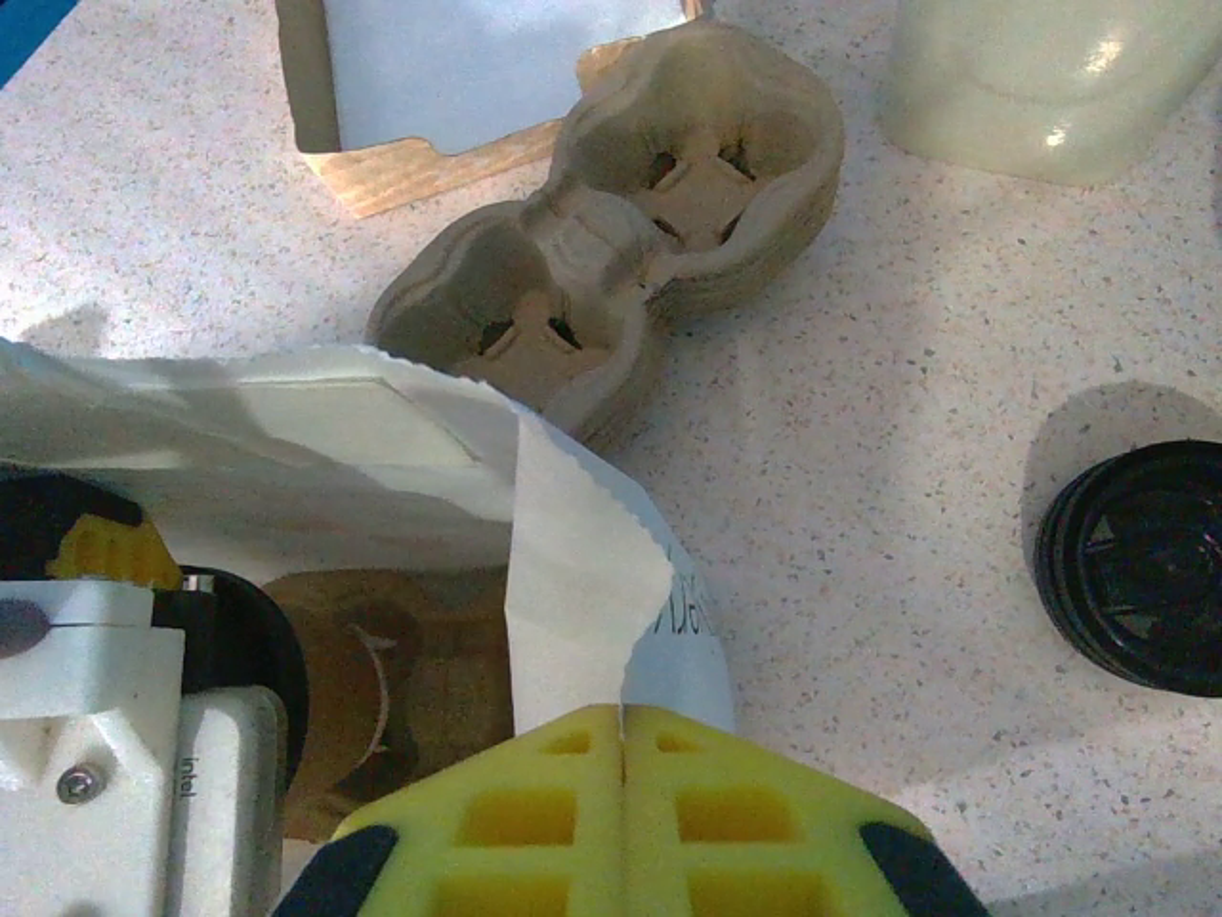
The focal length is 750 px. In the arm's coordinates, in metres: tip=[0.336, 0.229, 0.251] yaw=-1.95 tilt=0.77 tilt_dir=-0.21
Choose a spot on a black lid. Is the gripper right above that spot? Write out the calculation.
Black lid: pixel (1131, 535)
Spot straight below the gripper: (715, 706)
Gap right in the picture: about 0.160 m
Gap up in the picture: about 0.060 m
Picture right, in the arm's axes = (cos(yaw), sin(yaw)) = (cos(-1.95), sin(-1.95)) = (-0.370, -0.929)
Picture up, in the arm's axes = (-sin(yaw), cos(yaw)) = (0.929, -0.370)
Move = gap right * picture right + gap up * picture up = 0.160 * (-0.370, -0.929) + 0.060 * (0.929, -0.370) = (-0.003, -0.171) m
Target = tip + move = (0.336, 0.229) + (-0.003, -0.171) = (0.333, 0.058) m
Length of the move = sqrt((-0.003)^2 + (-0.171)^2) = 0.171 m
Lined up (within 0.02 m)? 0.171 >= 0.02, so no
